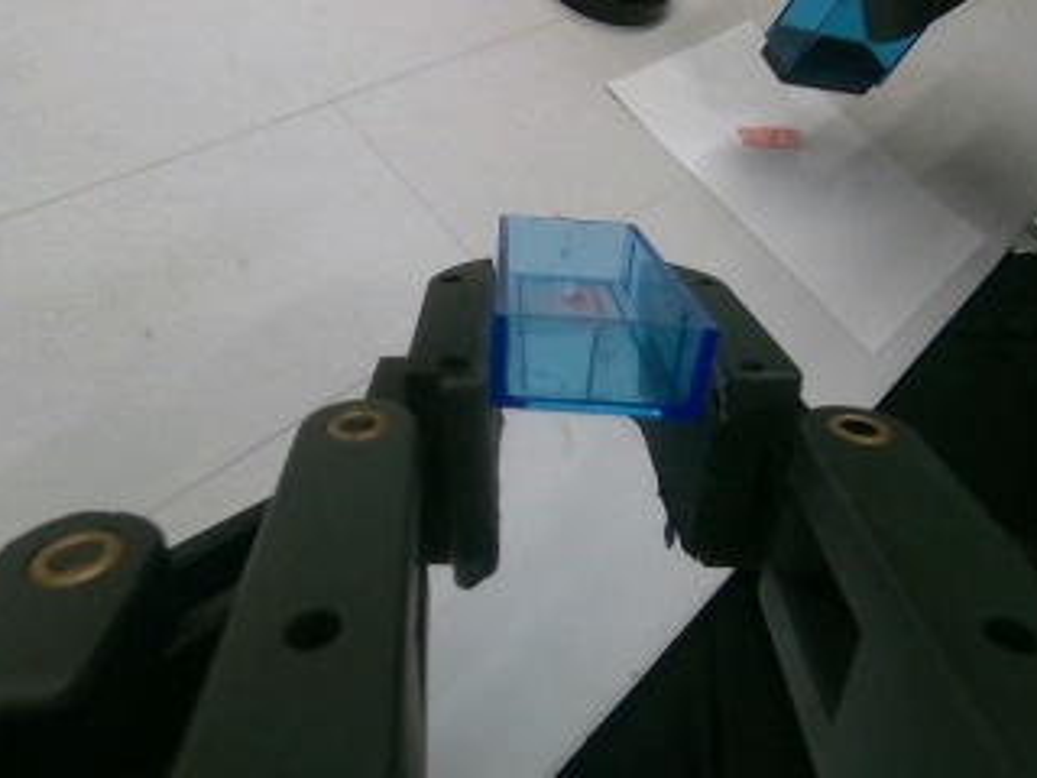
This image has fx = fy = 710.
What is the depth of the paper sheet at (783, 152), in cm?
30.5
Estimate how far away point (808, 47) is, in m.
0.249
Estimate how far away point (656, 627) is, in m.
0.188
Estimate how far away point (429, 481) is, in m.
0.089
